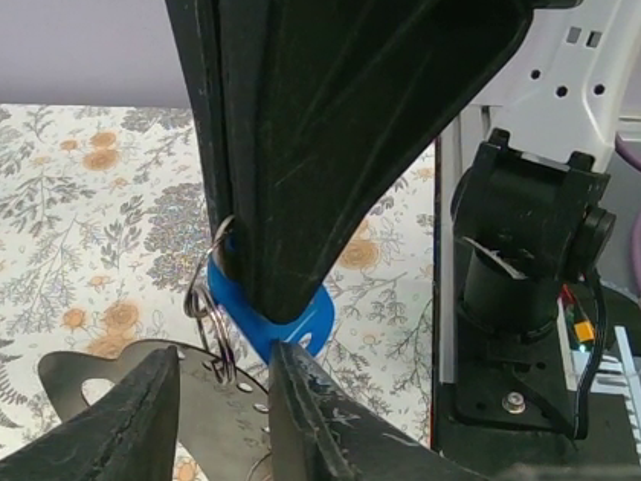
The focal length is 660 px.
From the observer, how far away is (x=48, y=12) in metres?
0.730

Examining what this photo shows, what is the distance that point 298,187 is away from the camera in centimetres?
12.4

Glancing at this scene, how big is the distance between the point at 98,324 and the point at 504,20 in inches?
17.30

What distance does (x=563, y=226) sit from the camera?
392 mm

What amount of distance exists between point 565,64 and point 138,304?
345mm

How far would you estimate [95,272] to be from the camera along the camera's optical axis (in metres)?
0.548

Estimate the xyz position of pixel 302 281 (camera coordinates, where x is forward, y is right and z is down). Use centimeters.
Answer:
(13.5, -0.4, 0.9)

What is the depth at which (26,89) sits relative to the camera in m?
0.795

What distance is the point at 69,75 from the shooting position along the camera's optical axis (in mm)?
779

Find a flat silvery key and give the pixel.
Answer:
(220, 422)

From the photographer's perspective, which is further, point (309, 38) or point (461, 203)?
point (461, 203)

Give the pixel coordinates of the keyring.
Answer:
(208, 301)

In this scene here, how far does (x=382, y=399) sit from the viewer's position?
0.453 meters

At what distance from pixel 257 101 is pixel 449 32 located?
0.045m

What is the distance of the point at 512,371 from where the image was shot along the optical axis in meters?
0.463

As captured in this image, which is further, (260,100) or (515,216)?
(515,216)

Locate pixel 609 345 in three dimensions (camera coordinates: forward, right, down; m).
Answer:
(0.493, 0.202, 0.076)

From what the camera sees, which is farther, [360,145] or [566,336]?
[566,336]

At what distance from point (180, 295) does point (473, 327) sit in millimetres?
228

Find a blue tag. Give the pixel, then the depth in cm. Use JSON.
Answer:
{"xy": [252, 318], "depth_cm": 13.4}
